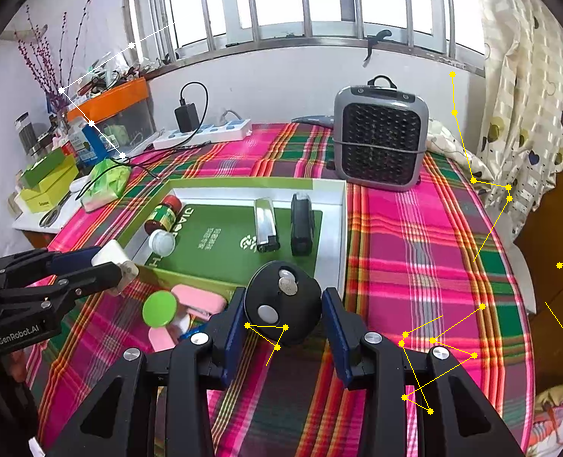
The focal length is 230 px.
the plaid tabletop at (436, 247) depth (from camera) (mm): 209
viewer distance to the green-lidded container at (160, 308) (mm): 160
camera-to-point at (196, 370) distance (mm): 60
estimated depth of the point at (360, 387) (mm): 63
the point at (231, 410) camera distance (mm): 125
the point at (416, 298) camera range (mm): 172
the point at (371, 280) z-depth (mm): 193
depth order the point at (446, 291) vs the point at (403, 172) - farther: point at (403, 172)
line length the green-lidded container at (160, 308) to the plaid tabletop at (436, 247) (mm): 272
